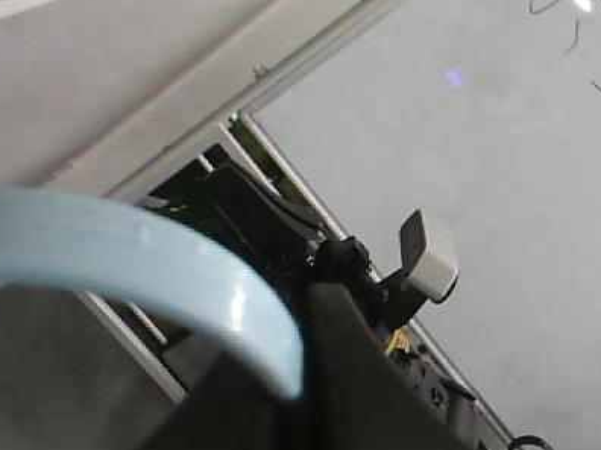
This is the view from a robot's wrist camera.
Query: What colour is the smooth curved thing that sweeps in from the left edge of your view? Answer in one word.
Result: Blue
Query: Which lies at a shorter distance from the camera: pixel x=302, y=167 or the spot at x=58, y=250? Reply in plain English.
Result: Going with the spot at x=58, y=250.
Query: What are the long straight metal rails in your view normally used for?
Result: They are normally used as a frame to support or mount other parts.
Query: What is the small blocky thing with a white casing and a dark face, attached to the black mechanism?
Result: It looks like a small camera or sensor module on a black mount.
